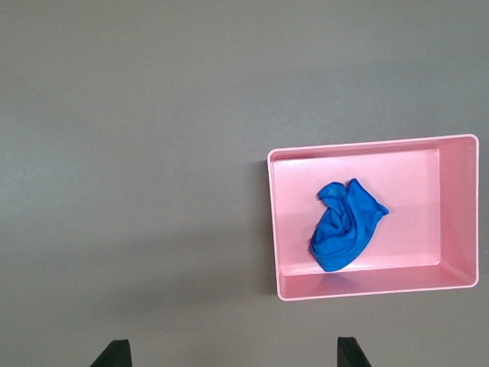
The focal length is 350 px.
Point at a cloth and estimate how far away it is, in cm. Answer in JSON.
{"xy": [346, 227], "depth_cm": 61.9}
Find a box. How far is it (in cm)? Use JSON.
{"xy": [422, 248], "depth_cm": 64.4}
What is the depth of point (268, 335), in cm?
67.2
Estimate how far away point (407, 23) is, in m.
0.58
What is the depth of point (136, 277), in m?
0.66
